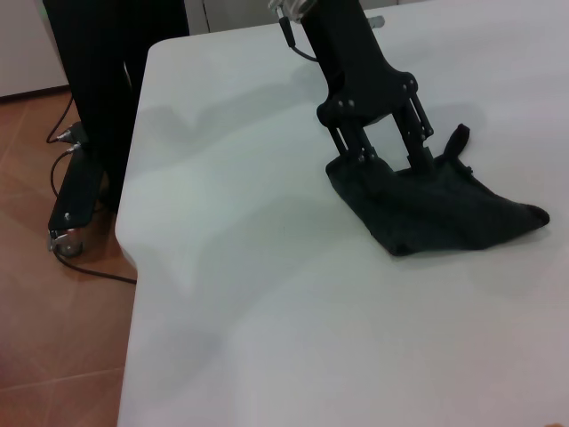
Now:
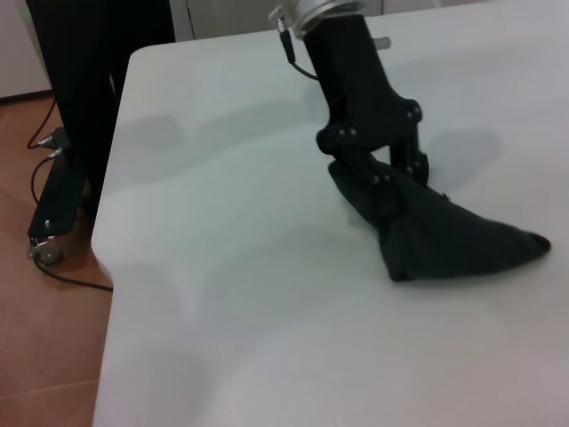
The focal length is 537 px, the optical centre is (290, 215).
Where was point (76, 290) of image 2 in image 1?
[95, 281]
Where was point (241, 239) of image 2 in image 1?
[259, 224]
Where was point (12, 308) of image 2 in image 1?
[33, 299]
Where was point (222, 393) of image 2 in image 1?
[243, 371]
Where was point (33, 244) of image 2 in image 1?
[53, 236]
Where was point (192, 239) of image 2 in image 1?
[211, 225]
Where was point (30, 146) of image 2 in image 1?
[49, 140]
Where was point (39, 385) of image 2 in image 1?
[61, 374]
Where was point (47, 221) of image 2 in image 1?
[67, 214]
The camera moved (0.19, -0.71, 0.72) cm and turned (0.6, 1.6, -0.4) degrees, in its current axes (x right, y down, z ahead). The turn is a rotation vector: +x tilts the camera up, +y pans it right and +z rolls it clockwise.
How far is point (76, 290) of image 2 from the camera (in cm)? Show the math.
In image 1: (95, 281)
Lens distortion: small
With the camera's turn undone = (95, 281) rotated by (-0.6, -1.6, 0.4) degrees = (77, 286)
Shift in y = 286 - 290 = -4 px, too small to triangulate
Depth ≈ 143.8 cm
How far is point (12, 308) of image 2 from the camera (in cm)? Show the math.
In image 1: (33, 299)
Lens distortion: small
With the camera's turn undone = (33, 299) rotated by (-0.6, -1.6, 0.4) degrees = (13, 304)
Shift in y = 304 - 308 = -4 px, too small to triangulate
Depth ≈ 141.2 cm
